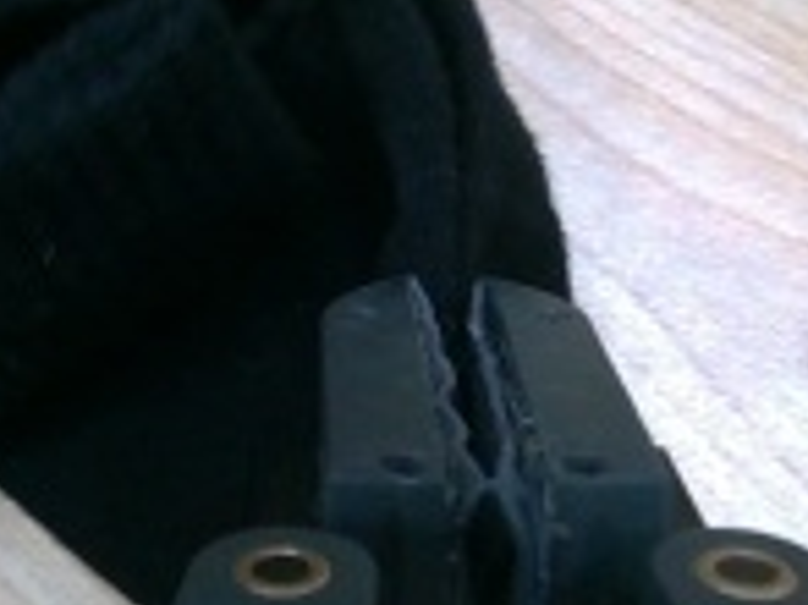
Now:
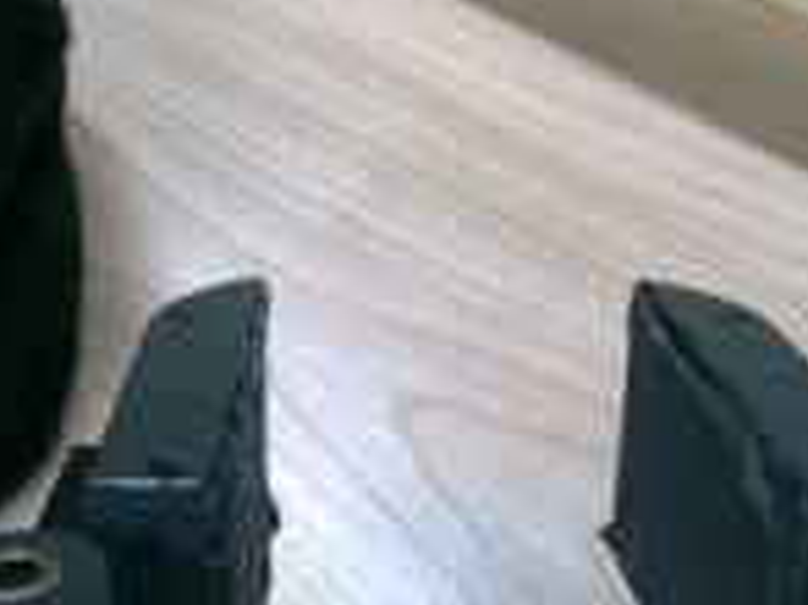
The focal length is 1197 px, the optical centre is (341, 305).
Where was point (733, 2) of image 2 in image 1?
out of view
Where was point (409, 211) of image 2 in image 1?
out of view
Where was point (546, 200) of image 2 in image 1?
out of view
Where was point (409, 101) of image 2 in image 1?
out of view
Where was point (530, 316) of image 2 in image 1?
out of view
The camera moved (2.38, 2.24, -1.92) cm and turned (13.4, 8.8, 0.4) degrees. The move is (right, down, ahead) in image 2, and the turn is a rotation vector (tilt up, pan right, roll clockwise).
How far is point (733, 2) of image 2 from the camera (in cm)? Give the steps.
Match in image 1: out of view, so can't triangulate
Estimated depth ≈ 17.9 cm
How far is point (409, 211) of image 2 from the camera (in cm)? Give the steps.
Match in image 1: out of view, so can't triangulate
Estimated depth ≈ 16.4 cm
